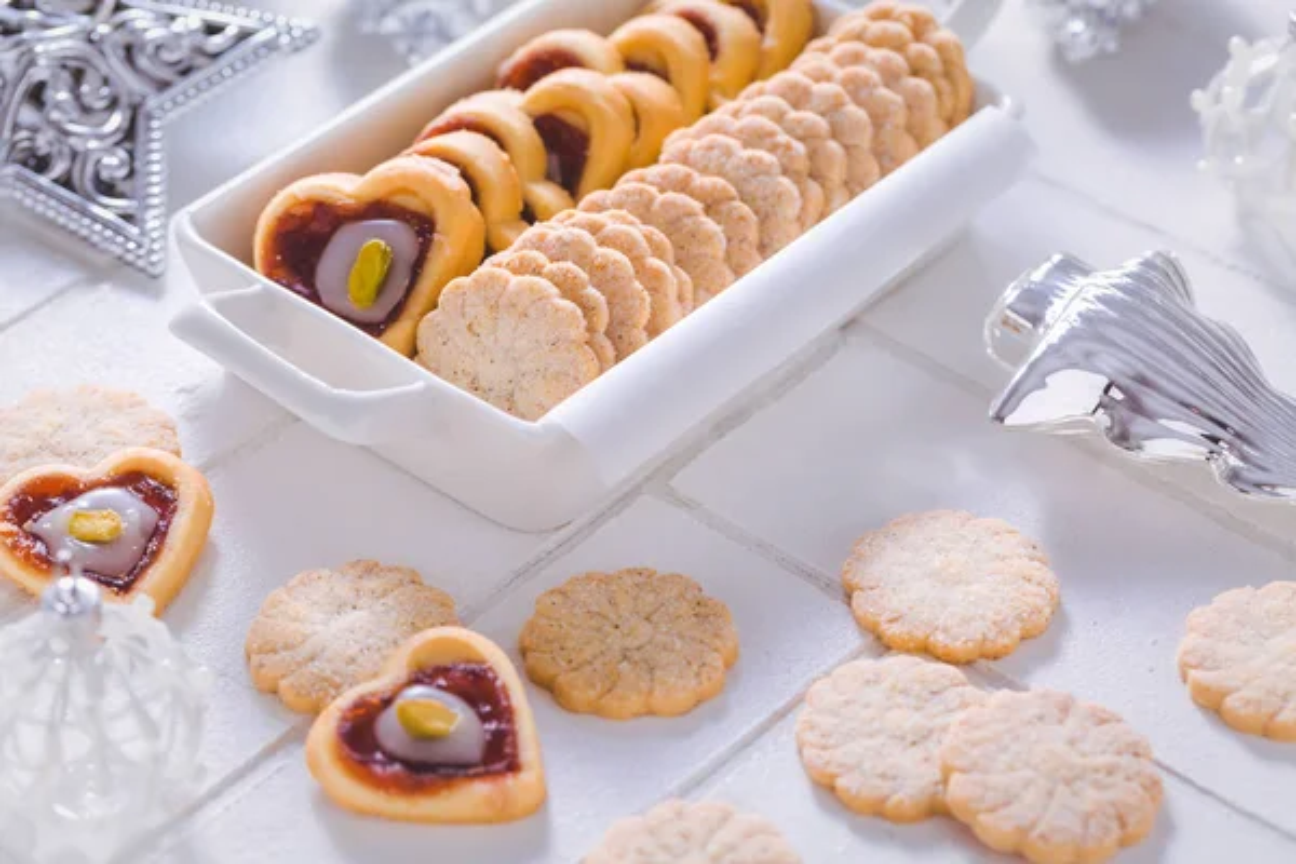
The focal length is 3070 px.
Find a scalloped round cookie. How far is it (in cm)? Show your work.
Location: (951, 586)
Edge pixels: (843, 575), (1057, 597)
Size in pixels = √((1057 - 843)² + (597 - 575)²) = 215 px
Actual size ≈ 5.2 cm
Depth = focal length × actual size / size in pixels = 3070 × 5.2 / 215 = 74.3 cm
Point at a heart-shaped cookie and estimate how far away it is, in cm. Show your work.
Location: (433, 737)
Edge pixels: (307, 752), (534, 724)
Size in pixels = √((534 - 307)² + (752 - 724)²) = 229 px
Actual size ≈ 5.1 cm
Depth = focal length × actual size / size in pixels = 3070 × 5.1 / 229 = 68.4 cm
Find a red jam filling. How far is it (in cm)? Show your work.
Location: (422, 774)
Edge pixels: (342, 750), (510, 711)
Size in pixels = √((510 - 342)² + (750 - 711)²) = 172 px
Actual size ≈ 3.9 cm
Depth = focal length × actual size / size in pixels = 3070 × 3.9 / 172 = 69.6 cm
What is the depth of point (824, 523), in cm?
76.6
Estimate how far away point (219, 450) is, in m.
0.787
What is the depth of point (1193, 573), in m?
0.754
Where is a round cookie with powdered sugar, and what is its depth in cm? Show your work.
Location: (338, 629)
Edge pixels: (249, 670), (437, 588)
Size in pixels = √((437 - 249)² + (670 - 588)²) = 205 px
Actual size ≈ 4.8 cm
Depth = focal length × actual size / size in pixels = 3070 × 4.8 / 205 = 71.9 cm
